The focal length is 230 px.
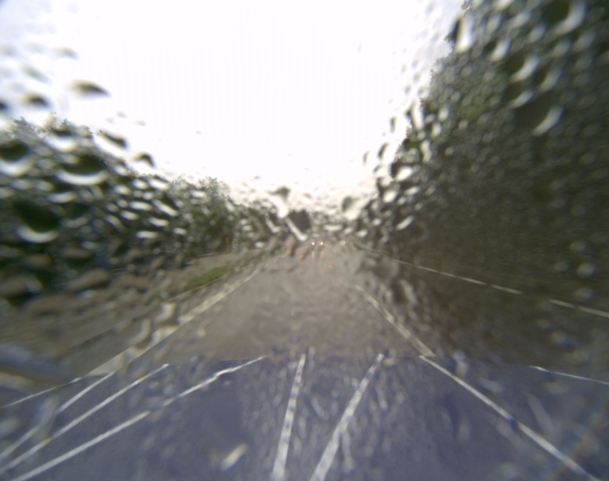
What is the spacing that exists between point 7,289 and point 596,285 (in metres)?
15.2

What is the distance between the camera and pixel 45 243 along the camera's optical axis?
692 centimetres

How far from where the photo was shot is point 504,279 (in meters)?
8.18

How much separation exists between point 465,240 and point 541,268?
391cm

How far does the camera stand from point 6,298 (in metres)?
6.00

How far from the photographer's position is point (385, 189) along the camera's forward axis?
105 feet

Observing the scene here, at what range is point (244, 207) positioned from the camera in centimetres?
7428

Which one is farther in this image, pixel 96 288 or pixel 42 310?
pixel 96 288

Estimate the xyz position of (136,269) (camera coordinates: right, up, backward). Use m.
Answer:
(-7.68, -1.34, -10.45)

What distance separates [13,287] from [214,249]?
67.7ft

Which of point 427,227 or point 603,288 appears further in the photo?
point 427,227

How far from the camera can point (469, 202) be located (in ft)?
37.1

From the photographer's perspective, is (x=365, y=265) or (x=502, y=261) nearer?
(x=502, y=261)

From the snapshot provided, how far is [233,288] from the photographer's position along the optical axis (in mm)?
7857

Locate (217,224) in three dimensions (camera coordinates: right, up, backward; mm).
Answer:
(-13951, 2541, -36495)

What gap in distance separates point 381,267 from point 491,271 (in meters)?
4.78

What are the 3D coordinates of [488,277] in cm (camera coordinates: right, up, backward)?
(670, -136, -838)

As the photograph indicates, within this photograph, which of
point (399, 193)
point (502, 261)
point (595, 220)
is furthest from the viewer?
point (399, 193)

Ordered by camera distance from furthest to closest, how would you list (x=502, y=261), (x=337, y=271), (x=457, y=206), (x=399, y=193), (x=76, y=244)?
(x=399, y=193) → (x=457, y=206) → (x=337, y=271) → (x=502, y=261) → (x=76, y=244)

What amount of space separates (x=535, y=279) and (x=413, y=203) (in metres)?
12.4

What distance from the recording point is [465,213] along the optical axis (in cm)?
1130

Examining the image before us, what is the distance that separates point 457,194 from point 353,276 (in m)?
7.93

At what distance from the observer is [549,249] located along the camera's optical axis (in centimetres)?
694
